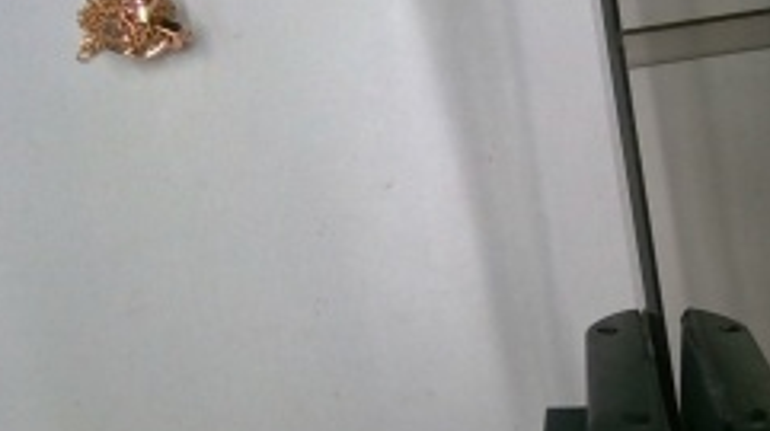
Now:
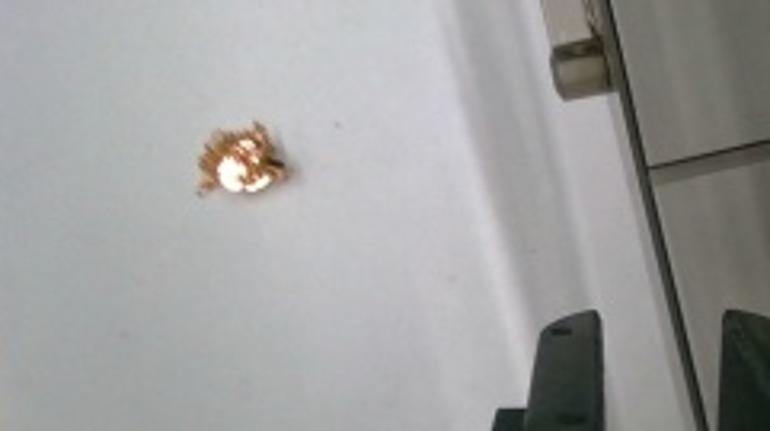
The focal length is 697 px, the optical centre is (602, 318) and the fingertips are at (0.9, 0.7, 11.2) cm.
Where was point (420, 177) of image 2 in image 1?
[353, 56]
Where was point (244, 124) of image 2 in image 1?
out of view
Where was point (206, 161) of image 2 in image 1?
[87, 17]
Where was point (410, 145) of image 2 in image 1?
[342, 14]
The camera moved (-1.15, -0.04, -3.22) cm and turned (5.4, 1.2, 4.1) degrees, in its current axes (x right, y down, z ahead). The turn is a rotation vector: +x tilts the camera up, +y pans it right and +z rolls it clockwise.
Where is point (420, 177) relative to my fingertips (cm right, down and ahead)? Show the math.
In image 1: (353, 56)
Lens distortion: small
With the camera's turn undone = (353, 56) rotated by (-5.4, -1.2, -4.1) degrees = (328, 145)
Shift in x = 328 - 420 = -92 px
Pixels from centre = 328 - 602 = -274 px
Depth = (focal length * move right - pixels from centre * move ahead) / shift = (697 * (-1.15) - (-274) * (-3.22)) / (-92) = (-801.55 - 882.28) / (-92) = -1683.83 / (-92) = 18.3 cm
Right of the camera = (x - centre x) * depth / focal length = (420 - 602) * 18.3 / 697 = -4.8 cm
Down from the camera = (y - centre y) * depth / focal length = (177 - 318) * 18.3 / 697 = -3.7 cm
Offset = (right, down, depth) - fingertips = (-4.8, -3.7, 18.3) - (0.9, 0.7, 11.2) = (-5.7, -4.4, 7.1) cm
Between the fingers? no
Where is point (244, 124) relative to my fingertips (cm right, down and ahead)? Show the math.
In image 1: out of view, so can't triangulate
Estimated depth ~ 18.0 cm
Right of the camera = (x - centre x) * depth / focal length = (244 - 602) * 18.0 / 697 = -9.2 cm
Down from the camera = (y - centre y) * depth / focal length = (124 - 318) * 18.0 / 697 = -5.0 cm
Offset = (right, down, depth) - fingertips = (-9.2, -5.0, 18.0) - (0.9, 0.7, 11.2) = (-10.1, -5.7, 6.8) cm
Between the fingers? no
